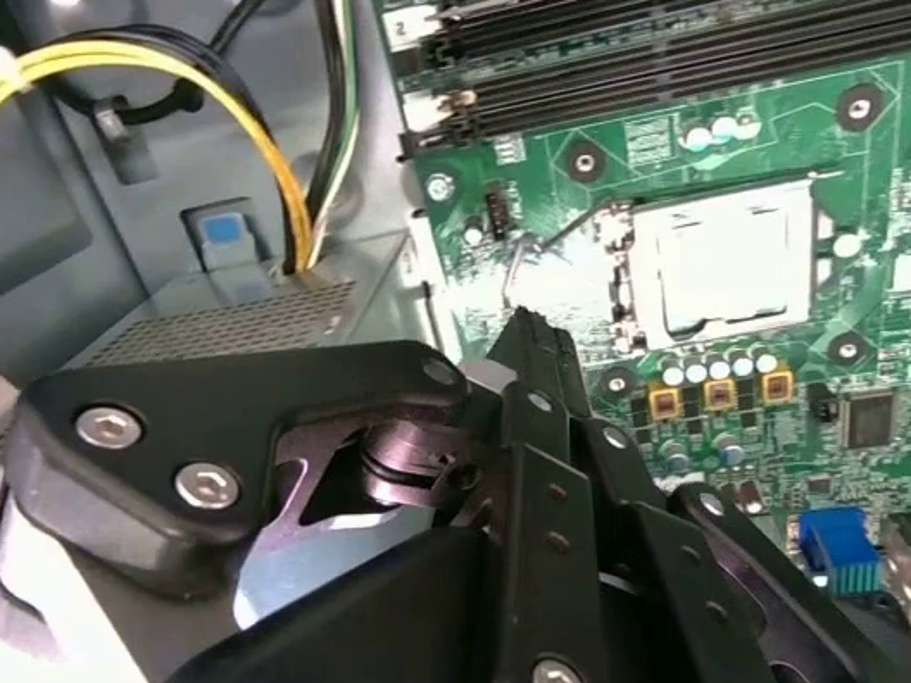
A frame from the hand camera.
Prompt: Teleop here, how wide is the cpu so I can set the jaws, in centimeters?
Response: 5.3 cm

Prompt: Report the depth value at the cpu. Answer in centimeters.
Response: 20.4 cm

